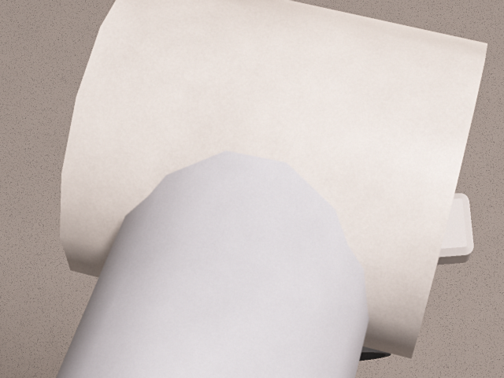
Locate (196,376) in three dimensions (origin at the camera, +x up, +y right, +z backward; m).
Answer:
(-0.049, -0.014, -0.305)

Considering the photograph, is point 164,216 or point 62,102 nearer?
point 164,216

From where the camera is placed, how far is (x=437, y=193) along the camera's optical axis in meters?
0.346

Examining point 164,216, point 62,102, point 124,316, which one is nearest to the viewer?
point 124,316

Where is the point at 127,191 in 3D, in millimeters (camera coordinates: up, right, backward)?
(-1, -38, -363)

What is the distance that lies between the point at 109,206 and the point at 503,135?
145.2 centimetres

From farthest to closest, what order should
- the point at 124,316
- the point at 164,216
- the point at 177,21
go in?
the point at 177,21, the point at 164,216, the point at 124,316

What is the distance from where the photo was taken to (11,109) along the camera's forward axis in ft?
5.972

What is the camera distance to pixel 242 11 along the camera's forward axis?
0.378 m

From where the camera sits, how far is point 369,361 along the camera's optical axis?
166.0cm

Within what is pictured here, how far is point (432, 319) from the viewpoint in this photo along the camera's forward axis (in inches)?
65.88

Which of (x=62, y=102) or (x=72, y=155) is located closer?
(x=72, y=155)

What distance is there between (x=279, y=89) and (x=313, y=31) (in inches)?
1.06

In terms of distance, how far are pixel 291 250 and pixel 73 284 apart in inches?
55.86

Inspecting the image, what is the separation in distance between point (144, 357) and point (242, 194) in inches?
2.42

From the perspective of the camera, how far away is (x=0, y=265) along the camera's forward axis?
1.740 meters

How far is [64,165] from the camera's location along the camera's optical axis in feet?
1.198

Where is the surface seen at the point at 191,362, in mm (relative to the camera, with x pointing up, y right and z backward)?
(-45, -16, -307)

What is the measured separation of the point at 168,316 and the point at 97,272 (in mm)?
85

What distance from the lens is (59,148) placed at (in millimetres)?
1794

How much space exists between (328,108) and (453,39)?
59 mm

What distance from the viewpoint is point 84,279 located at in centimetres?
172.5
